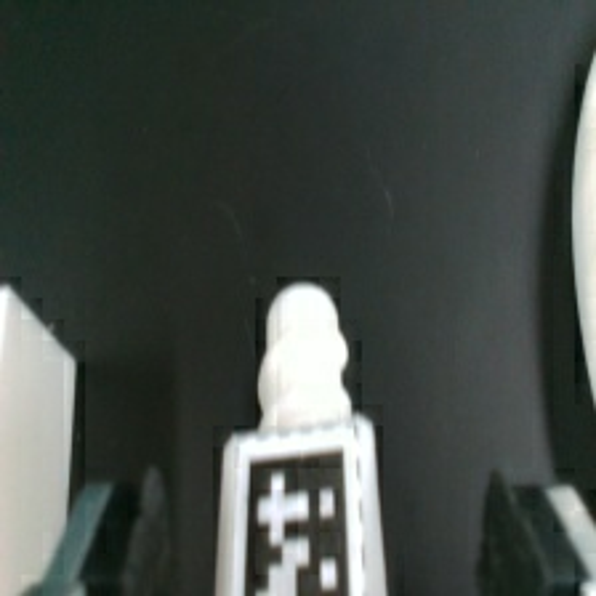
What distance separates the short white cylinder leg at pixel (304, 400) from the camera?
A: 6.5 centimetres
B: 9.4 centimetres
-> B: 9.4 centimetres
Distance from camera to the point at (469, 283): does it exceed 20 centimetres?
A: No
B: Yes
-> A: No
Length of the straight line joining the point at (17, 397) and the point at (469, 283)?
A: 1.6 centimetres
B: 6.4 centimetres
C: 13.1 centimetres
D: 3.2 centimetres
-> C: 13.1 centimetres
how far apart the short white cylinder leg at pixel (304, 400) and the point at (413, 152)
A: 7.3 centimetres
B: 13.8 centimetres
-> A: 7.3 centimetres
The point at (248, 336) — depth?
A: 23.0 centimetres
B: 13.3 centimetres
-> B: 13.3 centimetres
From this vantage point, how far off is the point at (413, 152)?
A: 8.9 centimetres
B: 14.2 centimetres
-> B: 14.2 centimetres
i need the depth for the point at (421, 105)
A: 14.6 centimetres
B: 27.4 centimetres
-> A: 14.6 centimetres
